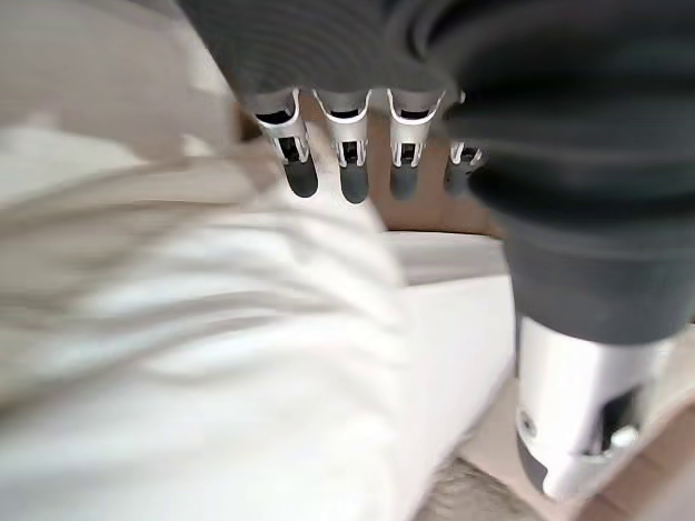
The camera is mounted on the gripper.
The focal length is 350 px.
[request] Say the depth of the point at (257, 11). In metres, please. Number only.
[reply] 0.065
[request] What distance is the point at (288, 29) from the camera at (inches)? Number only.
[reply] 2.6
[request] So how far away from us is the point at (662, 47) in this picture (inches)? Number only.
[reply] 1.6
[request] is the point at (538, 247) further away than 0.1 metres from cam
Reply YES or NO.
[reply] NO.
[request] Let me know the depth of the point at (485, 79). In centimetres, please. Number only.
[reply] 5.5
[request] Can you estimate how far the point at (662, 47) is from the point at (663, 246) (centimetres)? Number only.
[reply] 3.0
